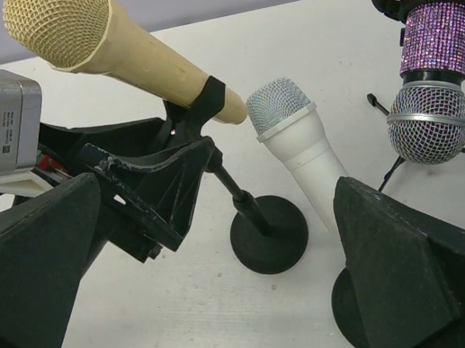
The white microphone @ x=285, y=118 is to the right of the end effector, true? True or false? True.
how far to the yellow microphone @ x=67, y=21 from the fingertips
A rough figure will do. Roughly 100 millimetres.
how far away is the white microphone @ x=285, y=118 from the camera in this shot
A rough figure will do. Roughly 269 millimetres.
